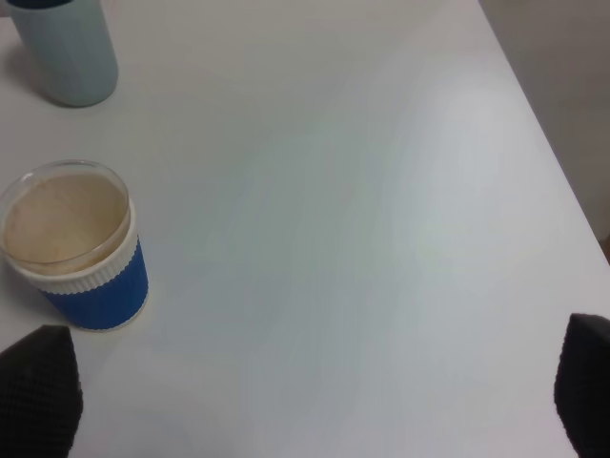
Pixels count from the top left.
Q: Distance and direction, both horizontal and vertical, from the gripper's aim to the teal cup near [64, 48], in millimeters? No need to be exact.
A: 178 mm left, 28 mm up
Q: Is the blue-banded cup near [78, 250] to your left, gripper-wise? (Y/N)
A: Y
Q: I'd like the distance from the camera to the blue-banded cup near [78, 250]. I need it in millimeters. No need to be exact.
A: 316 mm
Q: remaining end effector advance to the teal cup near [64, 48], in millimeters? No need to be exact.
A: 377 mm
